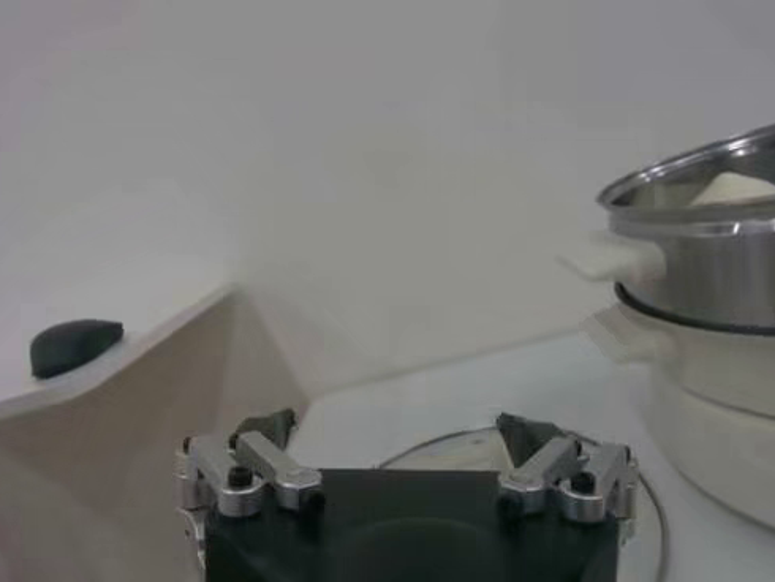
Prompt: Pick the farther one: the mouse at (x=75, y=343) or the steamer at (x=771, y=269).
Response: mouse

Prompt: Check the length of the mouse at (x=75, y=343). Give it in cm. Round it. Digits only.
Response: 10

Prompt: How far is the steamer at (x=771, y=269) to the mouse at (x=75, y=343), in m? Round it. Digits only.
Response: 0.57

